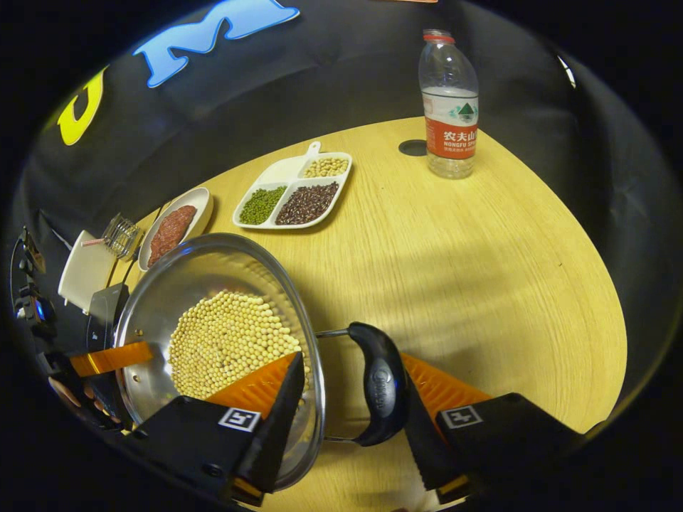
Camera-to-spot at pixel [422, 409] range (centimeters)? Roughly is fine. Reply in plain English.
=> 7 cm, roughly.
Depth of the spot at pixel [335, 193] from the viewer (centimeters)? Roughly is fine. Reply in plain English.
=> The depth is 27 cm.
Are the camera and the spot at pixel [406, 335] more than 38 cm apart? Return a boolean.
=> false
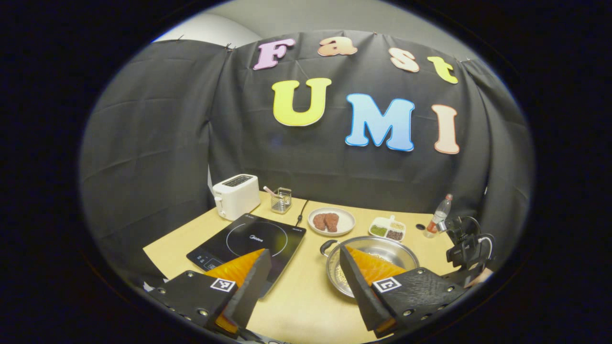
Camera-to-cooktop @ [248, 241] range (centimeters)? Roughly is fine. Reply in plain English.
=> 44 cm, roughly.
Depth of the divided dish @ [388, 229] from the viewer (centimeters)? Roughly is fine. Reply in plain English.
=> The depth is 56 cm.
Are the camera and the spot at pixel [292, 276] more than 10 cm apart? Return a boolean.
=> true
